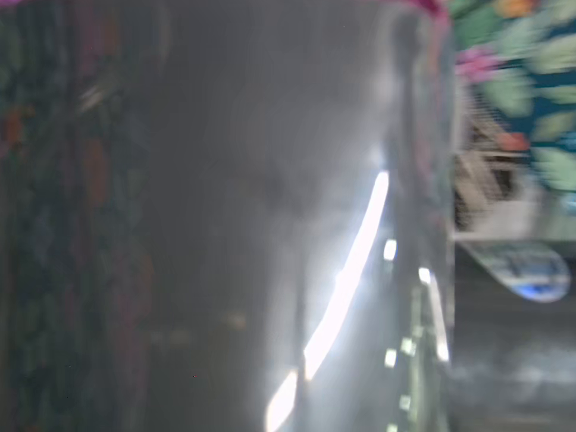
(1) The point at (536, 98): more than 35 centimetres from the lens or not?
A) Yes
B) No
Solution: A
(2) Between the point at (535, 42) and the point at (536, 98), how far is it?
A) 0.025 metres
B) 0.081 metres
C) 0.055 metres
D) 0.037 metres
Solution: B
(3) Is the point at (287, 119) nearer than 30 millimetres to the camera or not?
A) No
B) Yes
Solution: A
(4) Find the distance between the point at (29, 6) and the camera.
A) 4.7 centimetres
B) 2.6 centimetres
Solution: A
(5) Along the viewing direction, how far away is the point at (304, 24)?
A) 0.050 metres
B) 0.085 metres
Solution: A
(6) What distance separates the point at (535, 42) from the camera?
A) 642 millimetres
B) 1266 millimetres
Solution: A
